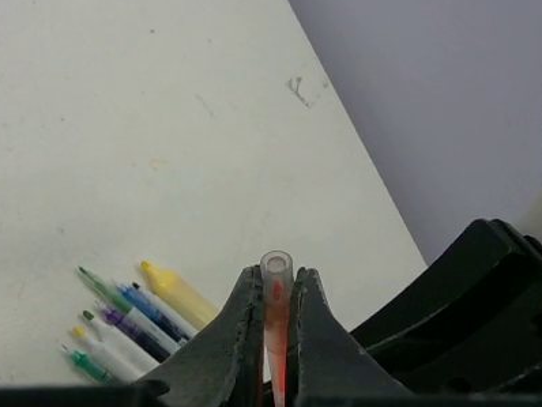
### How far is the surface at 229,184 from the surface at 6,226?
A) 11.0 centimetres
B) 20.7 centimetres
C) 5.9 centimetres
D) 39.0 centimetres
B

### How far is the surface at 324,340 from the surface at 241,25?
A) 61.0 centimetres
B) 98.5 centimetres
A

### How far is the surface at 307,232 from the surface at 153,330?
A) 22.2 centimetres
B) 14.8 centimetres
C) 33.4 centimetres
A

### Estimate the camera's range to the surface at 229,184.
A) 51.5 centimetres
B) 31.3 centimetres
A

